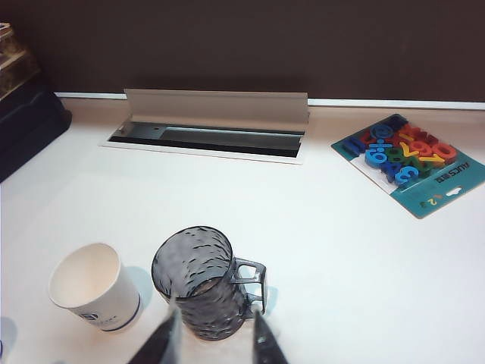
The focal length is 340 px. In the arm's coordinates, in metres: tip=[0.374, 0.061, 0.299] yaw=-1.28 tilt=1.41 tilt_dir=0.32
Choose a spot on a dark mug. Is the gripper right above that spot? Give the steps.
Dark mug: pixel (201, 280)
Where the gripper would land: below the picture
Error right in the picture: about -0.093 m
Error up in the picture: about 0.177 m
Picture right, in the arm's axes = (cos(yaw), sin(yaw)) = (cos(-1.28), sin(-1.28)) = (0.287, -0.958)
Picture up, in the arm's axes = (-sin(yaw), cos(yaw)) = (0.958, 0.287)
Move = error right * picture right + error up * picture up = -0.093 * (0.287, -0.958) + 0.177 * (0.958, 0.287) = (0.143, 0.140) m
Target = tip + move = (0.374, 0.061) + (0.143, 0.140) = (0.517, 0.201) m
Length of the move = sqrt(0.143^2 + 0.140^2) = 0.200 m
Lined up (within 0.02 m)? 0.200 >= 0.02, so no
